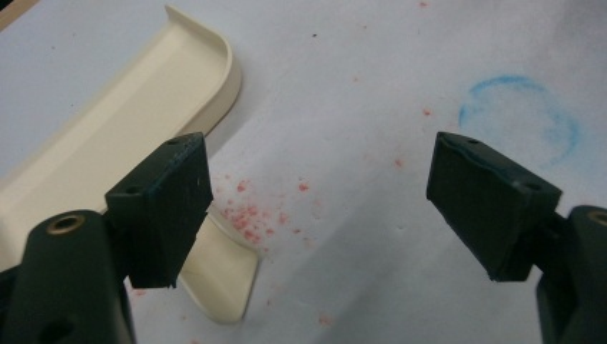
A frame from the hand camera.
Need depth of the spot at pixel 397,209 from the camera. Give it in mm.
134 mm

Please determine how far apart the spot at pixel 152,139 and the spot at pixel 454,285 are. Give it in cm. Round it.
17 cm

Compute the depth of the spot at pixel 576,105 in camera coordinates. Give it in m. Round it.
0.13 m

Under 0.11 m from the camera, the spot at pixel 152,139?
no

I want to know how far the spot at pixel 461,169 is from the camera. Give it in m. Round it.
0.09 m

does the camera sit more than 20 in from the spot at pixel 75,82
no

